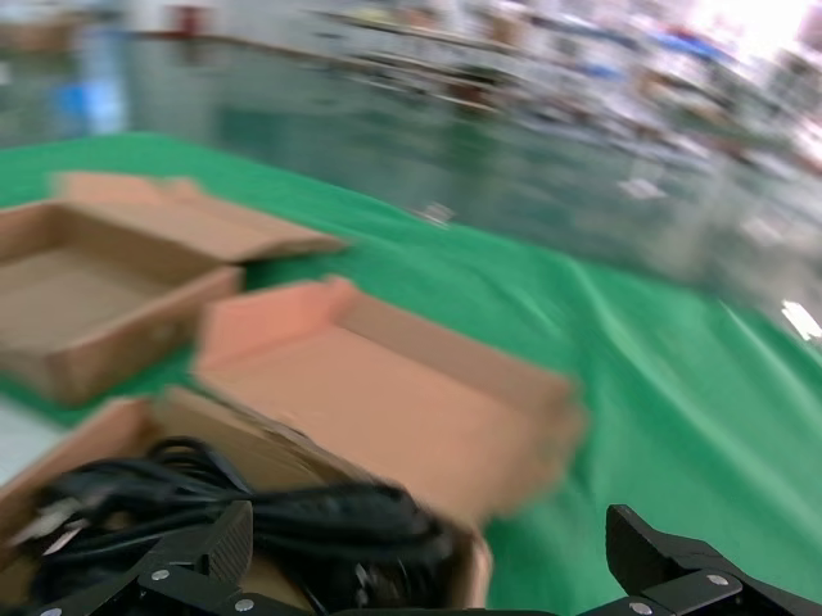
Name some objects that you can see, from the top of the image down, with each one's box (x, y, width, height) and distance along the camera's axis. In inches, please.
- open cardboard box: [0, 173, 344, 231], 20.1 in
- open cardboard box: [0, 389, 492, 221], 12.8 in
- black cable bundle: [31, 438, 424, 175], 9.8 in

